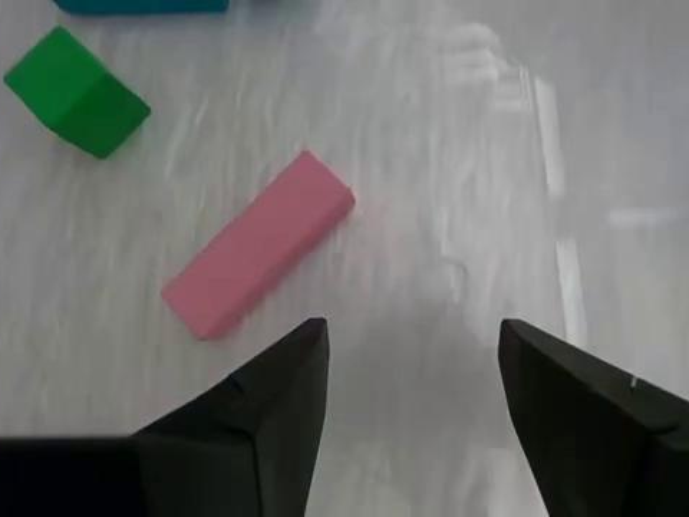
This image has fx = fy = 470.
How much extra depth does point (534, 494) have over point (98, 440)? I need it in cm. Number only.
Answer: 11.5
